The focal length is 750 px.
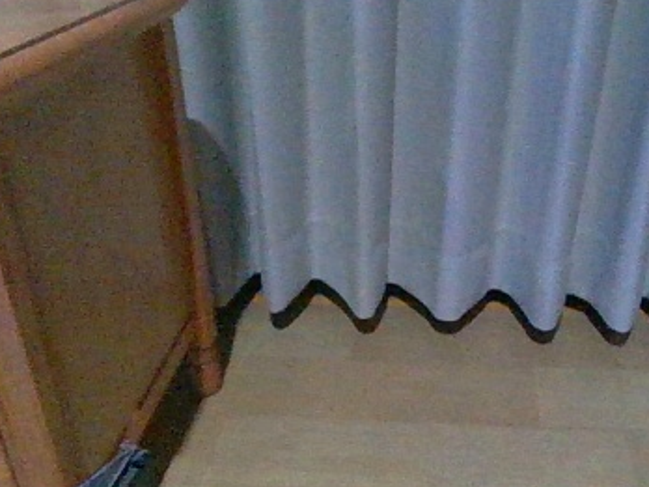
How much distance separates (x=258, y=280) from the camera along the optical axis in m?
1.17

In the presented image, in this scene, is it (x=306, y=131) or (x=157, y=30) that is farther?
(x=306, y=131)

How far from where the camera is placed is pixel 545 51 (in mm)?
910

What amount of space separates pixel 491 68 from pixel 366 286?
0.35 meters

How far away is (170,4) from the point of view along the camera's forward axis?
0.77 meters

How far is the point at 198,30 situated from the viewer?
0.93 m

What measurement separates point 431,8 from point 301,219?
330 mm

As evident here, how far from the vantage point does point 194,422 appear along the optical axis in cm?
93.5

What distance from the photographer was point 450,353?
1.05m

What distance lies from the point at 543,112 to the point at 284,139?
13.13 inches

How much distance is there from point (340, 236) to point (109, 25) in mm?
505

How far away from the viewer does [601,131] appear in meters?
0.96

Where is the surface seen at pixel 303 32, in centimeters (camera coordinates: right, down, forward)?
(-2.5, -25.9, 94.9)

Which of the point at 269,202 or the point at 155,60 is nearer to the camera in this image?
the point at 155,60

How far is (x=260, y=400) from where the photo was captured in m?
0.97

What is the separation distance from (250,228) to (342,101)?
24.0 cm

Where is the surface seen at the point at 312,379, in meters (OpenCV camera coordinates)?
(-0.016, 0.186, 1.007)

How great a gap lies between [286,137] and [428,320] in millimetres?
359

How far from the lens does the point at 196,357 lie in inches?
37.16

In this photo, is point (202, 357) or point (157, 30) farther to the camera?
point (202, 357)

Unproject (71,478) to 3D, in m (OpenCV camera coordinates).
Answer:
(-0.196, 0.183, 0.580)
